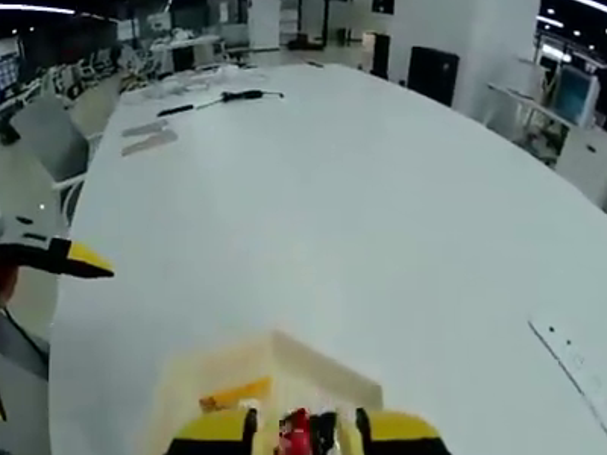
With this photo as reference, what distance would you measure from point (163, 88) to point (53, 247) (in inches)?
46.02

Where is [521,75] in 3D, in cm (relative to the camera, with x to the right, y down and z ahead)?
(164.7, -125.6, 185.0)

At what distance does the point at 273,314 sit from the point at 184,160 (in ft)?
1.461

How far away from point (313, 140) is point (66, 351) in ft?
2.058

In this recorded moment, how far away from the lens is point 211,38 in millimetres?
4518

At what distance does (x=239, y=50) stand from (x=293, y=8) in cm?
146.9

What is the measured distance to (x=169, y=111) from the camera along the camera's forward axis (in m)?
0.916

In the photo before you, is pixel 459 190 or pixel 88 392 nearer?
pixel 88 392

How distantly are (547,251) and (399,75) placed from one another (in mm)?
2936

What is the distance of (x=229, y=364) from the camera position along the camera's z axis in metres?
0.274

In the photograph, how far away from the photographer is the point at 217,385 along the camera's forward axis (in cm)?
26.1

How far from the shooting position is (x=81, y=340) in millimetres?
293

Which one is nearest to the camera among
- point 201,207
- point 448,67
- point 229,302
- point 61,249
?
point 61,249

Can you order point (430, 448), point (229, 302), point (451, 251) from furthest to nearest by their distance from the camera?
1. point (451, 251)
2. point (229, 302)
3. point (430, 448)

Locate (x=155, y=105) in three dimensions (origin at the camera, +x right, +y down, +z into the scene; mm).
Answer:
(-534, -461, 1023)

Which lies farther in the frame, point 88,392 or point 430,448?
point 88,392

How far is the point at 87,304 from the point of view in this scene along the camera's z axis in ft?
1.102

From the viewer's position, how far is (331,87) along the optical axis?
46.33 inches

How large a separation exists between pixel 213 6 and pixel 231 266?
6.596 meters

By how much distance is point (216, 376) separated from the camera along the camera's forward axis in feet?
0.876

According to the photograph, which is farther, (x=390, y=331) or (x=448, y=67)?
(x=448, y=67)

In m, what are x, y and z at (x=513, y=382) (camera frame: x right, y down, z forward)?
(0.232, 0.162, 0.264)

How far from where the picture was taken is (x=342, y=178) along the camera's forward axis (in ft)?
1.897
